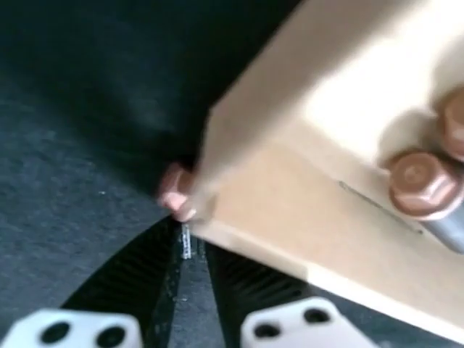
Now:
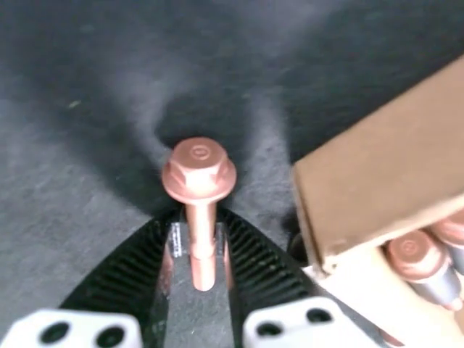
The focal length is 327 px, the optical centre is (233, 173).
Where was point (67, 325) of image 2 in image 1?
on the gripper
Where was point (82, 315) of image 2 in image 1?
on the gripper
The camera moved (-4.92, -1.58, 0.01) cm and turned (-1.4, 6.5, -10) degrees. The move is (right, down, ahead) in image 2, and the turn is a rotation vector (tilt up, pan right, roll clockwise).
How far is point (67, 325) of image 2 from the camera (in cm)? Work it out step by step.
Match in image 1: it moves with the camera, so can't triangulate
Depth ≈ 7.3 cm
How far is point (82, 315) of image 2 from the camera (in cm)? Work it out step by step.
Match in image 1: it moves with the camera, so can't triangulate
Depth ≈ 7.5 cm
